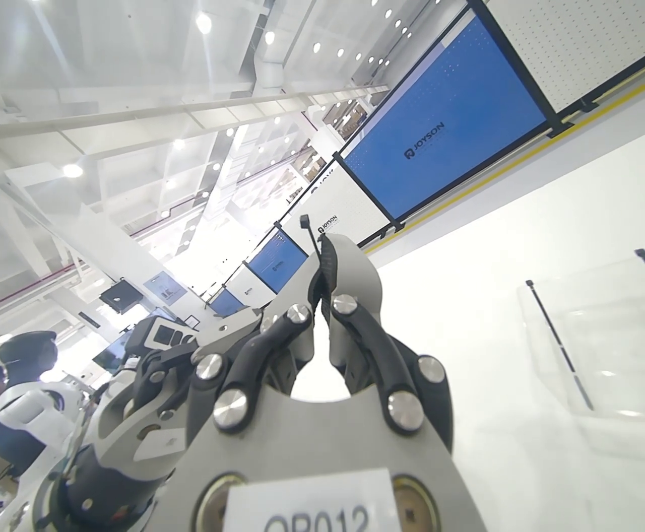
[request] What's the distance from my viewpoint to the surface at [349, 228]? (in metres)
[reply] The surface at [349, 228] sits about 2.855 metres away.
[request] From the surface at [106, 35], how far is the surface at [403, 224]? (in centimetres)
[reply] 690.8 centimetres or so.
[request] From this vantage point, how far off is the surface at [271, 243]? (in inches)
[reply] 133.7 inches or so.
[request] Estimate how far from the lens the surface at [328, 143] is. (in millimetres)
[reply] Estimated at 8325 millimetres.
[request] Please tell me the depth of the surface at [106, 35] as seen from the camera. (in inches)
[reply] It's 173.6 inches away.
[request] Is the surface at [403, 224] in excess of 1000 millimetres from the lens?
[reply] Yes
